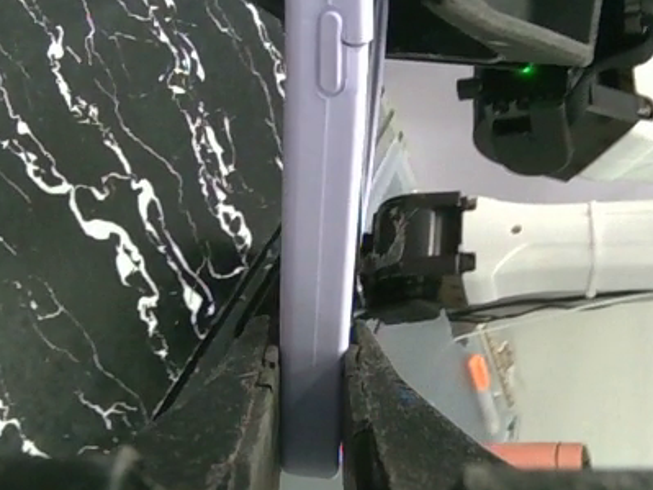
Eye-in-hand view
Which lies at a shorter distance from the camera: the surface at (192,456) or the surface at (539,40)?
the surface at (192,456)

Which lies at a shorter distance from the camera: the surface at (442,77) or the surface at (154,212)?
the surface at (154,212)

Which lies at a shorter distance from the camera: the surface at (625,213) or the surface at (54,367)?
the surface at (54,367)

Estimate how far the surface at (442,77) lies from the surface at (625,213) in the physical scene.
32.5cm

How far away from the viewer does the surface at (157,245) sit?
44.8cm

